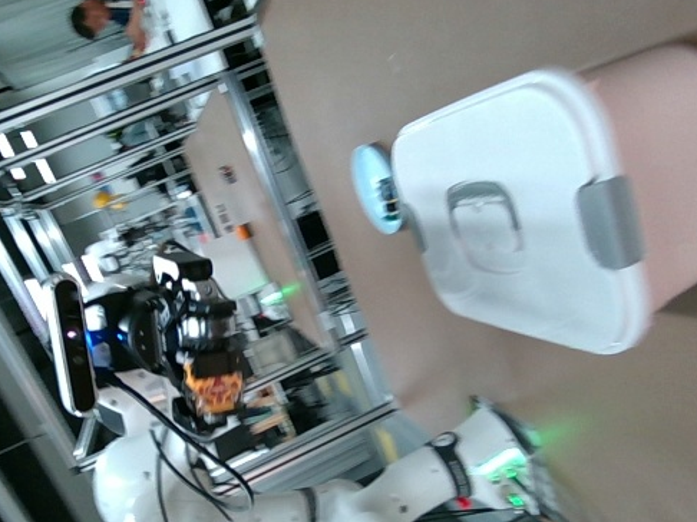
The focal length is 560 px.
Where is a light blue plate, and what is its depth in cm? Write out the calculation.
Position in the image: (373, 181)
Opposite edges: (365, 145), (385, 232)
Span in the image = √((385 − 365)² + (232 − 145)²) = 89 px
Actual span ≈ 17.9 cm
Distance = focal length × actual span / span in the image = 560 × 17.9 / 89 = 112.6 cm
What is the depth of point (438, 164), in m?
0.575
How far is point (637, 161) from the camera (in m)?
0.395
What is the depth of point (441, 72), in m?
0.763
